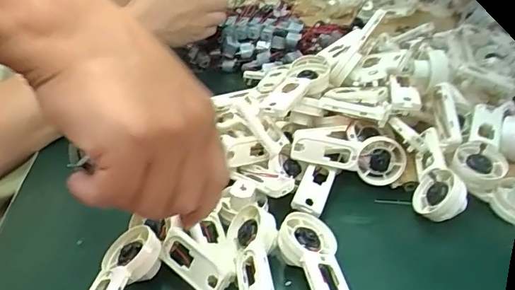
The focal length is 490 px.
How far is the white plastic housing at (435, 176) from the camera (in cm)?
39.7
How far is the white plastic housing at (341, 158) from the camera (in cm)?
41.3
